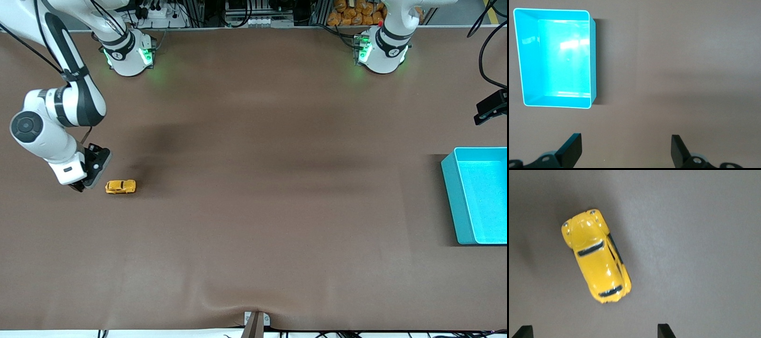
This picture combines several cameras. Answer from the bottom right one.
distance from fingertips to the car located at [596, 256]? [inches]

2.5 inches

